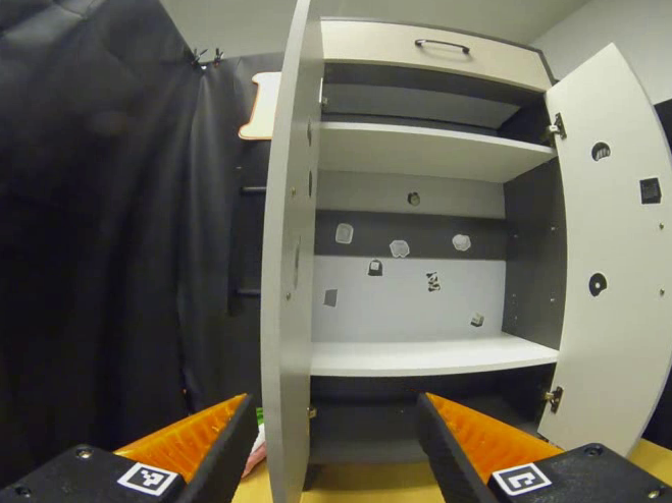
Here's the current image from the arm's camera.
Q1. what depth is the white shoe cabinet at (435,54) at
A1. 496 mm

Q2. How far is point (247,182) from where the picture was taken?
A2. 908 mm

Q3. Would point (411,147) be farther from the viewpoint than point (226,131)?
A3. no

Q4. For my depth test, please say which of point (431,368) and point (250,378) is the farther object.
A4. point (250,378)

Q5. How much distance separates the camera from point (301,46)?
A5. 255 mm

Q6. Give me the range from the camera to point (295,185).
A6. 293 mm

